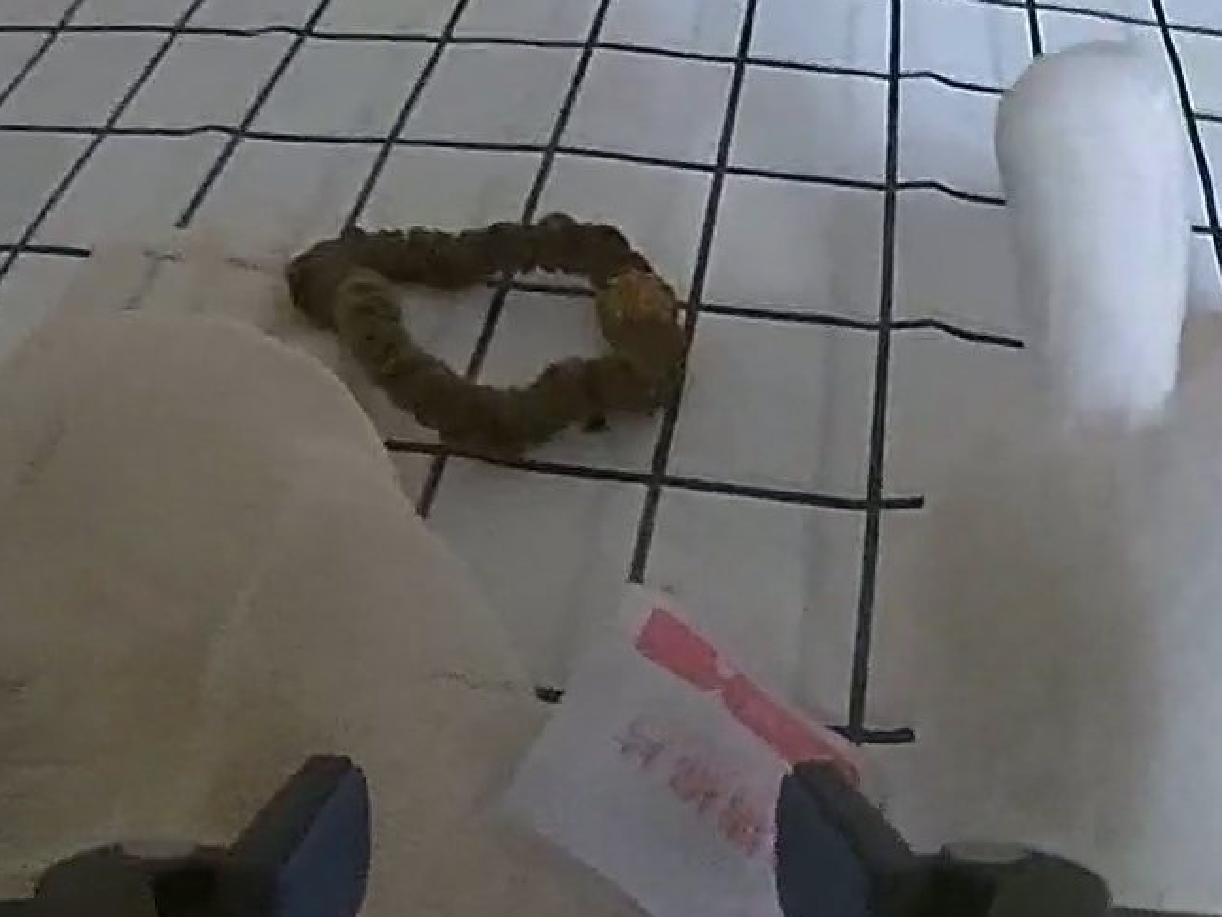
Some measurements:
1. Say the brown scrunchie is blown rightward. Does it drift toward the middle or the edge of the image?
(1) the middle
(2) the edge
(1) the middle
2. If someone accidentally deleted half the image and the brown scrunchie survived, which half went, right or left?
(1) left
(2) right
(2) right
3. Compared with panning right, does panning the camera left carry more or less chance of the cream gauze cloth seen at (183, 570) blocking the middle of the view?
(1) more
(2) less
(1) more
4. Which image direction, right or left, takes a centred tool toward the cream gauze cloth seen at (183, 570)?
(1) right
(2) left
(2) left
